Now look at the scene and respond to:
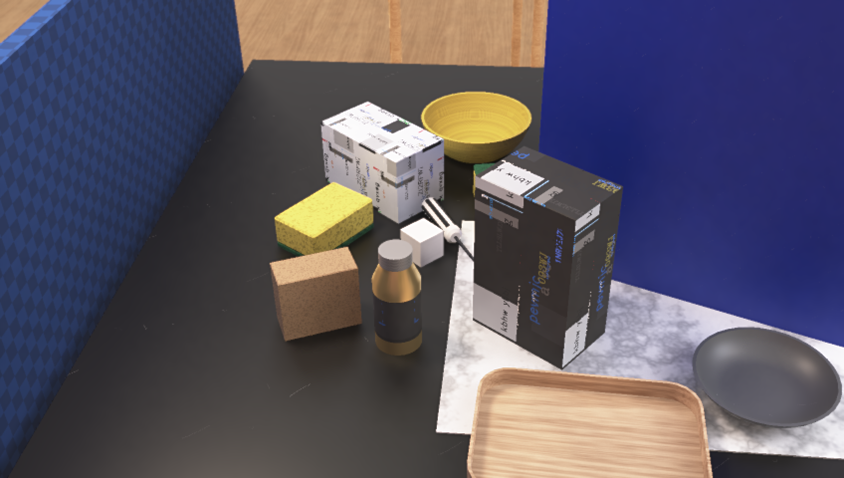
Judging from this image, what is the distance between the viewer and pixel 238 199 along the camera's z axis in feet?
3.549

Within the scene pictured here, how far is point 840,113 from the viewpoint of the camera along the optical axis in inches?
29.50

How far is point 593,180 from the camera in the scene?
793 mm

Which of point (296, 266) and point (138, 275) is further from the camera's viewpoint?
point (138, 275)

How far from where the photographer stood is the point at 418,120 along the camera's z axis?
123.1 cm

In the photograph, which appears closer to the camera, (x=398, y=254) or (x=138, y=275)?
(x=398, y=254)

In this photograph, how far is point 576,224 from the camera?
750 millimetres

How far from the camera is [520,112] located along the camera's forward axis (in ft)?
3.810

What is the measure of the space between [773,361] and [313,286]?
16.37 inches

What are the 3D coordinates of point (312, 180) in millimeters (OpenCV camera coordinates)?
(-130, -69, 1113)

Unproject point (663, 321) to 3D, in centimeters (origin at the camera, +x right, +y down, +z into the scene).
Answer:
(22.8, 7.8, 89.2)

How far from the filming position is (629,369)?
0.838 metres

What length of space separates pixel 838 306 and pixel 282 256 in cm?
54.0

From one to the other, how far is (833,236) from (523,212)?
0.270 metres

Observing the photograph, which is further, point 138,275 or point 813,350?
point 138,275

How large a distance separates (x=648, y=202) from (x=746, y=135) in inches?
4.57

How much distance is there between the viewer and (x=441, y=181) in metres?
1.057
